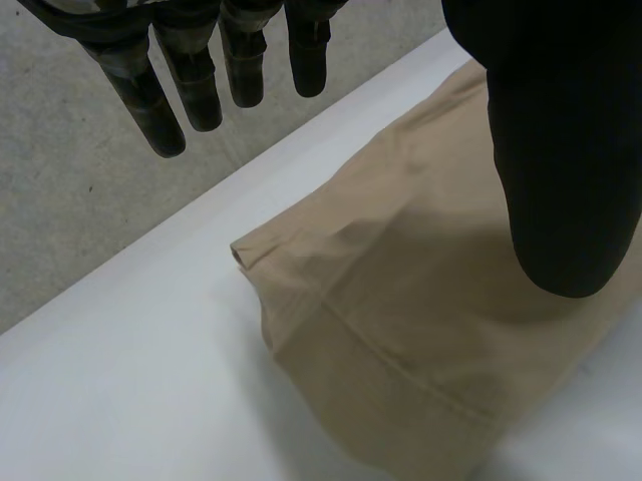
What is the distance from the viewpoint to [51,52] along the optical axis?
518 millimetres

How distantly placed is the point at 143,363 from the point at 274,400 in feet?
0.533

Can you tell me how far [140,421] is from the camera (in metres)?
0.349

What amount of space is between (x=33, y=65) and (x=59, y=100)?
0.048 meters

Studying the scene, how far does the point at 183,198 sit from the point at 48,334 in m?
0.266

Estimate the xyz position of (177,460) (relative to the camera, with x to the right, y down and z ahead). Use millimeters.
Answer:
(-115, 172, 309)

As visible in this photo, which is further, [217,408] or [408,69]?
[408,69]

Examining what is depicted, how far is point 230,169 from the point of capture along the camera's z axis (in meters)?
0.668

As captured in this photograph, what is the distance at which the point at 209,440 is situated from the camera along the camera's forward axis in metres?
0.316

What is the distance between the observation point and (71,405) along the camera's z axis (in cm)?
38.8

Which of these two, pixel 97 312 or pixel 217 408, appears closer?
pixel 217 408

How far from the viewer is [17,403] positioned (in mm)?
416

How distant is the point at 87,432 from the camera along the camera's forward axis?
0.356 meters

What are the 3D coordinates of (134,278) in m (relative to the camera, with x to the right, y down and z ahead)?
(-0.255, 0.047, 0.534)

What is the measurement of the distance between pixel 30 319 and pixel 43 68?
345 mm

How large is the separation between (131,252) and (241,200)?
0.598 ft

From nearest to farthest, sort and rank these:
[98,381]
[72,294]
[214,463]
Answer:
[214,463], [98,381], [72,294]

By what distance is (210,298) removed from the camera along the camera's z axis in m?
0.452

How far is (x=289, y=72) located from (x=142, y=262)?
1.300 ft

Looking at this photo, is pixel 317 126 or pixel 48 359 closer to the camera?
pixel 48 359

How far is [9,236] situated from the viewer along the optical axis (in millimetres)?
541

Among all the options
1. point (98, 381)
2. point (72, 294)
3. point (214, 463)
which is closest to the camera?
point (214, 463)

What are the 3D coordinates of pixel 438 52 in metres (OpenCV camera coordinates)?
(0.213, -0.349, 0.713)
